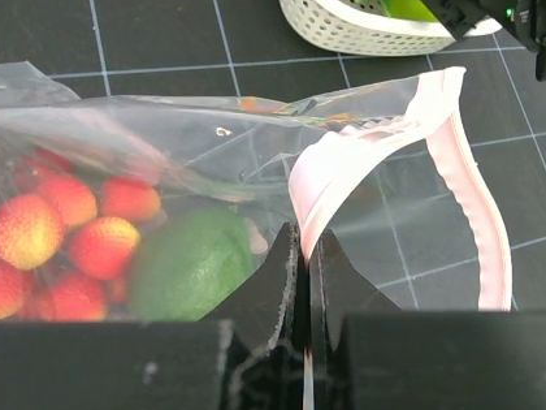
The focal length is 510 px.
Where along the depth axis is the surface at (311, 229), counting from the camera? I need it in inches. 4.7 in
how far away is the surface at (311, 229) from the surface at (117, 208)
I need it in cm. 23.8 cm
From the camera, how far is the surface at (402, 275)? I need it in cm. 43.6 cm
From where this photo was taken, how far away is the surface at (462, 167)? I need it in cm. 17.9 cm
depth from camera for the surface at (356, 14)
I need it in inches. 15.3 in
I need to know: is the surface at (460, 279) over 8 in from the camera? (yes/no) yes
